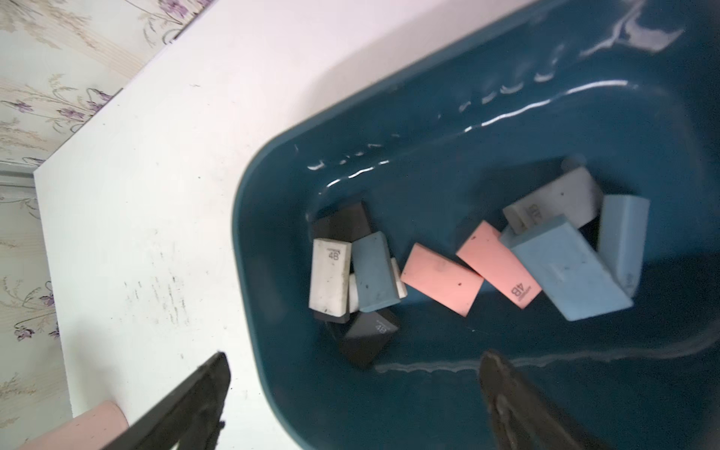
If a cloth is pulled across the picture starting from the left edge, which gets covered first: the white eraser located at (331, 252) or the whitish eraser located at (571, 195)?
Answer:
the white eraser
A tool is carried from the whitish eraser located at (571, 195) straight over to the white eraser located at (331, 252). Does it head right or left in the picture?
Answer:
left
